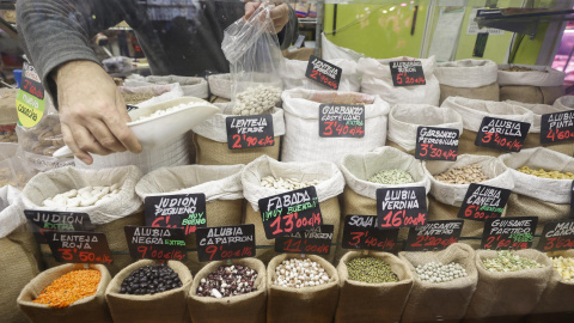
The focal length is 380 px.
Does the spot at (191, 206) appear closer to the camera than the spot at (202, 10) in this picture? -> yes
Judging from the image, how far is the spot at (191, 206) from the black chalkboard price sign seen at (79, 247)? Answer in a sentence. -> I'd say 26.3 centimetres.
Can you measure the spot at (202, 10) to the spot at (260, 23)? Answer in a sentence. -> My estimate is 15.5 centimetres.
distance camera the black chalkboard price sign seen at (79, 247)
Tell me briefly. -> Looks like 83.8 centimetres.
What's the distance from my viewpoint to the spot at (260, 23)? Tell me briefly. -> 103.9 centimetres.
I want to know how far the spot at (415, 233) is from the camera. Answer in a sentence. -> It's roughly 91.4 centimetres from the lens.
